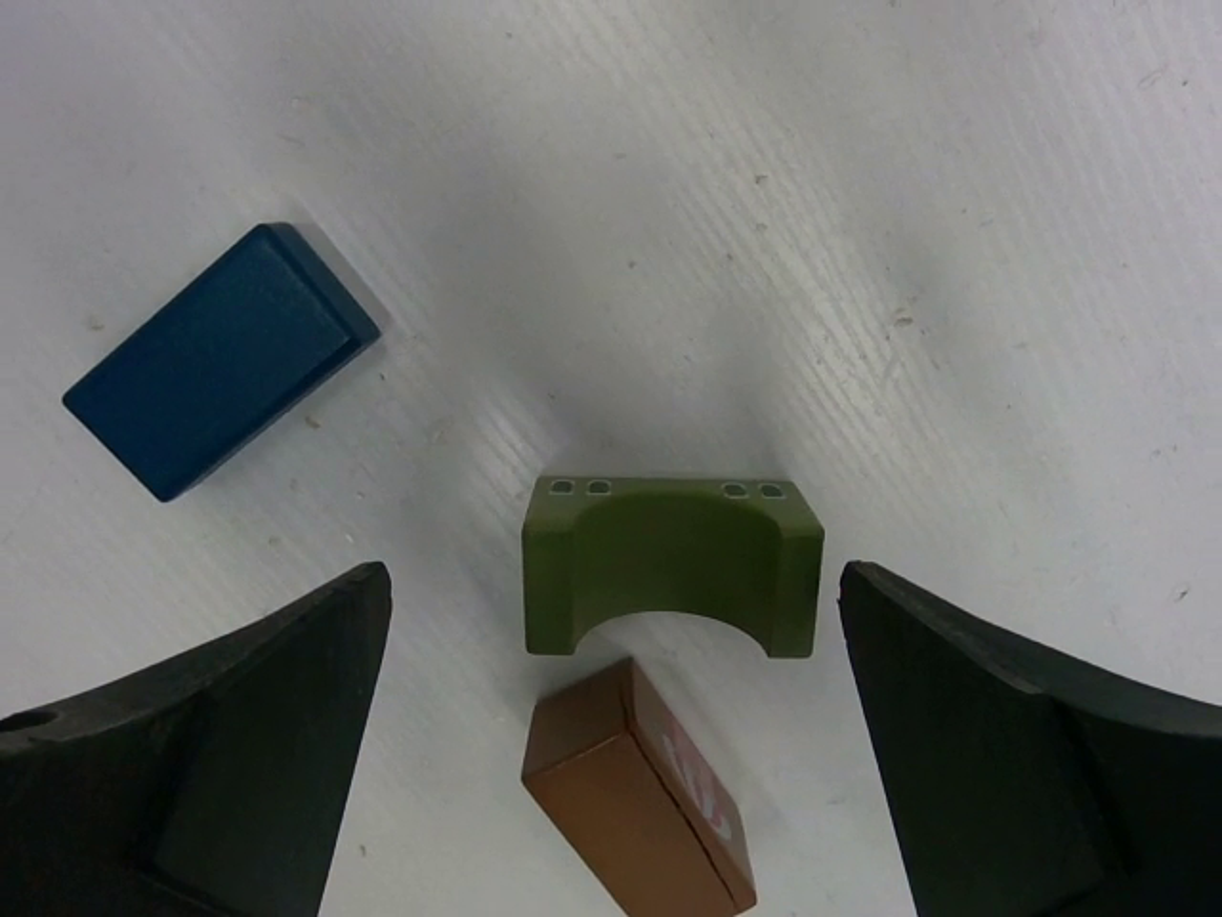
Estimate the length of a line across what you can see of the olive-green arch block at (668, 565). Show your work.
Real size ≈ 5.8 cm
Endpoints: (523, 564), (819, 568)
Size in the image = sqrt((819 - 523)^2 + (568 - 564)^2) = 296 px
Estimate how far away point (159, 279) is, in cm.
15.8
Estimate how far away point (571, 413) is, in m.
0.167
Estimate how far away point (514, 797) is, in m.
0.201
